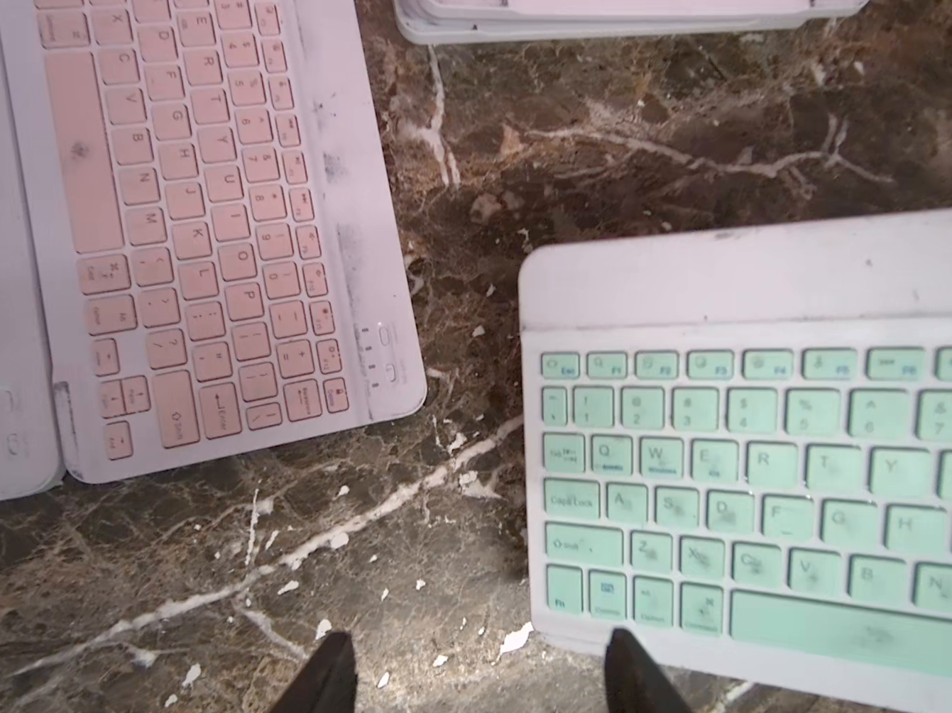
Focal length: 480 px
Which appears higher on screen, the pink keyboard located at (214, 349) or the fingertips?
the pink keyboard located at (214, 349)
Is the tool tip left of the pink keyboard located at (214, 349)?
no
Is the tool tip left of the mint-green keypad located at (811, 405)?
yes
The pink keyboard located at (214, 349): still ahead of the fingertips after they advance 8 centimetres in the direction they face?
yes
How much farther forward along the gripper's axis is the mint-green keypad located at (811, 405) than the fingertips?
6.9 centimetres
